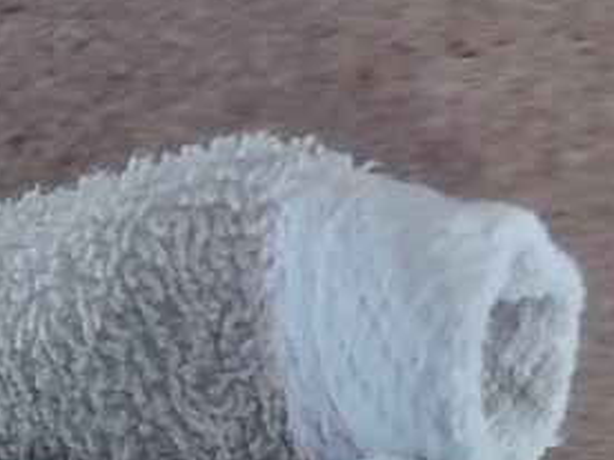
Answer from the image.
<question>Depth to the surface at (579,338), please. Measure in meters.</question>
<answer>0.107 meters</answer>
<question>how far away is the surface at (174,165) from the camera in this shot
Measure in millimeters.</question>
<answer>113 millimeters</answer>
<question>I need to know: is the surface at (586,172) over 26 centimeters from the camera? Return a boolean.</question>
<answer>False</answer>
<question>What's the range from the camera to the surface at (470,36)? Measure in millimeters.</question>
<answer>109 millimeters</answer>
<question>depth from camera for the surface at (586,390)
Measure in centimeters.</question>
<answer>10.7 centimeters</answer>
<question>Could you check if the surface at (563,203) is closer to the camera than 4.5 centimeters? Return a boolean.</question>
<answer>False</answer>
